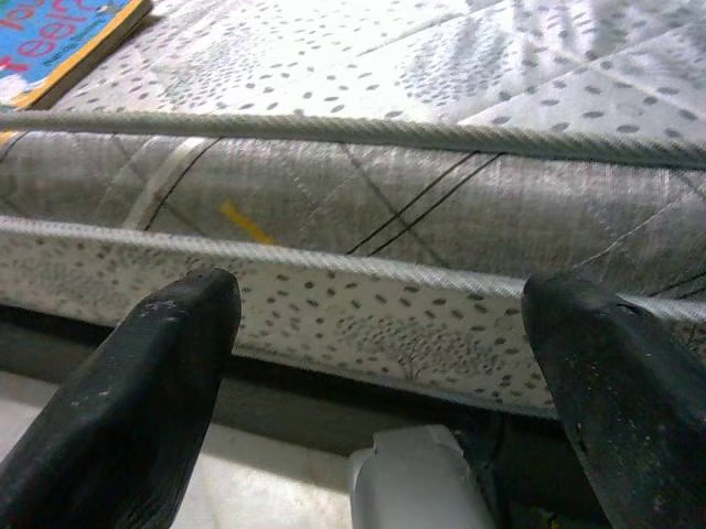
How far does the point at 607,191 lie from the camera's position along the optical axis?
7.51 inches

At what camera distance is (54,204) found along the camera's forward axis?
29.5 centimetres

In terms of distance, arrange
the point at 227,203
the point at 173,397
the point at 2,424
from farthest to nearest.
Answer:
the point at 2,424 > the point at 227,203 > the point at 173,397

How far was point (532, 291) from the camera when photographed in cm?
9.5

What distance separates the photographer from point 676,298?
0.200 metres

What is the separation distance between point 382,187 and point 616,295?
153mm

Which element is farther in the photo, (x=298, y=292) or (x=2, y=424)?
(x=2, y=424)

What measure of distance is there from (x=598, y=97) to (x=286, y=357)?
0.912 ft

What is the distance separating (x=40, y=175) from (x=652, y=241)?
35.0cm

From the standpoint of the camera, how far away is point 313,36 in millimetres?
314

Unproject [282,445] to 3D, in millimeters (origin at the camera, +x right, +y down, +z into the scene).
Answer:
(-85, 207, 517)

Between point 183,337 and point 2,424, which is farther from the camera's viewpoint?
point 2,424

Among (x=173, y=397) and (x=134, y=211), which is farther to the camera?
(x=134, y=211)

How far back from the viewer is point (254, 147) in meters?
0.238

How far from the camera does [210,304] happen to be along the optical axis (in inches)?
3.25

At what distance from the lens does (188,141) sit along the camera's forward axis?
0.251 m

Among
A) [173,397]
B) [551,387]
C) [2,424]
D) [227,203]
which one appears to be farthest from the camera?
[2,424]

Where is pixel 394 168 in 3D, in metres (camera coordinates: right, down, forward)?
(0.018, -0.048, 0.217)

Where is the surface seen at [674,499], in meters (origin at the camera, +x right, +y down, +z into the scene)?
(0.040, 0.029, 0.056)

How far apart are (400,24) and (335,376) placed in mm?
271

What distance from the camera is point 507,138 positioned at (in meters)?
0.204

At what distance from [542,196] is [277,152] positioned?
0.132 metres

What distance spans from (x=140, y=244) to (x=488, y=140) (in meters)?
0.213
